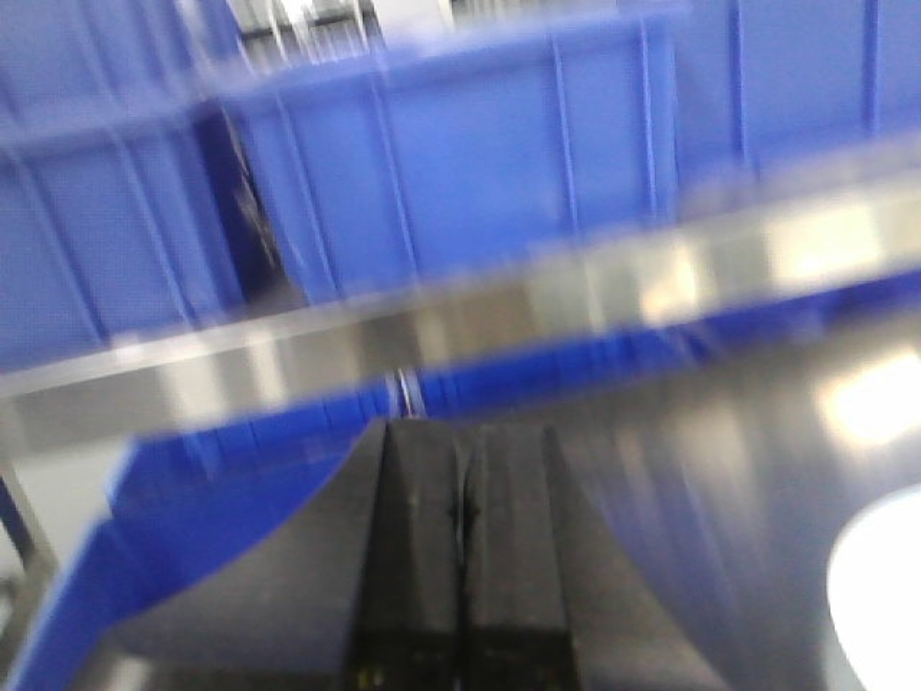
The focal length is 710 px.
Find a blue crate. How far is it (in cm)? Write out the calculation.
Pixel: (481, 150)
Edge pixels: (261, 193), (672, 113)
Apparent size = sqrt((672 - 261)^2 + (193 - 113)^2) = 419 px
Real size ≈ 31.9 cm
Depth = focal length * real size / apparent size = 710 * 31.9 / 419 = 54.1 cm
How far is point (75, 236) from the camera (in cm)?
50.0
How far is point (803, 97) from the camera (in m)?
0.66
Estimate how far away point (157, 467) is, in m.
1.15
